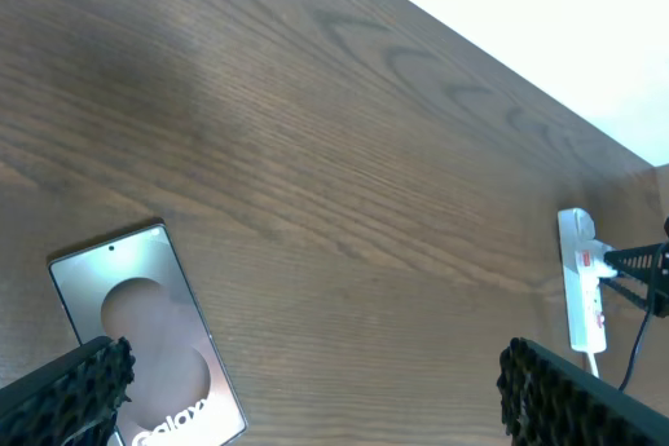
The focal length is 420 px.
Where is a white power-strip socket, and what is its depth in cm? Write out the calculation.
Pixel: (588, 269)
Edges: (583, 210), (598, 352)
Apparent size = sqrt((598 - 583)**2 + (352 - 210)**2) = 143 px
Physical size ~ 20.4 cm
Distance = focal length * physical size / apparent size = 420 * 20.4 / 143 = 59.9 cm
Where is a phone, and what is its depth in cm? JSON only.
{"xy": [127, 297], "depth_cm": 27.7}
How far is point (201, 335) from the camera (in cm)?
29.8
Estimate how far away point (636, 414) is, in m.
0.064
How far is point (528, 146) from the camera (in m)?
0.637
